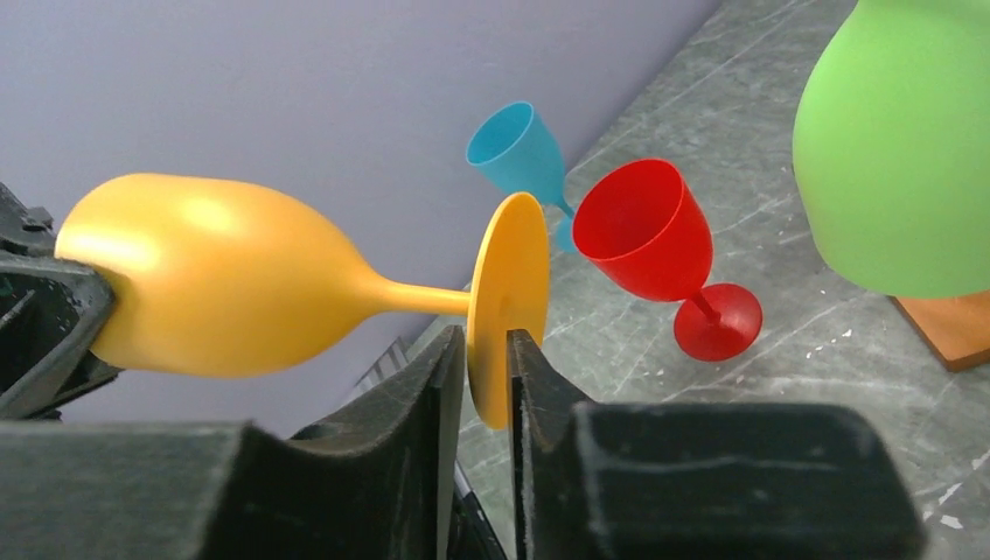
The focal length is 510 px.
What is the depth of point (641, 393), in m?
0.446
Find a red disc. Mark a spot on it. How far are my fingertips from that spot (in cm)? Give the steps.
Where the fingertips would meet: pixel (484, 341), depth ~ 14.9 cm
Red disc: pixel (712, 341), depth ~ 42.6 cm
Ahead = object depth - fingertip depth = 42.6 - 14.9 = 27.7 cm
Right of the fingertips ~ 18.2 cm
Down from the fingertips ~ 3.5 cm
Total distance = sqrt(ahead**2 + right**2 + down**2) = sqrt(27.7**2 + 18.2**2 + 3.5**2) = 33.3 cm
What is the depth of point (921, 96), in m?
0.147
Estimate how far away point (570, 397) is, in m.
0.091
